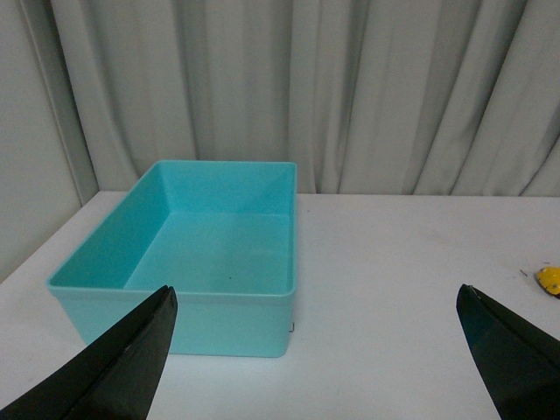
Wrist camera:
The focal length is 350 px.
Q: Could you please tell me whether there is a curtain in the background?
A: Yes, there is a pale grey curtain in the background.
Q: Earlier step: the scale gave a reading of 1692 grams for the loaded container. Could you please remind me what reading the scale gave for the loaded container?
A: The scale gave a reading of 1692 grams.
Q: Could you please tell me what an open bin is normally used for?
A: Holding or storing things
Q: Is the camera closer to the surface at [329, 310] than to the surface at [266, 30]? Write 1 for yes and 0 for no.
A: 1
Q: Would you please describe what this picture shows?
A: An open teal bin sits on a white surface in front of pale grey curtains, with a small yellow object at the right edge and two dark gripper fingers in the foreground.
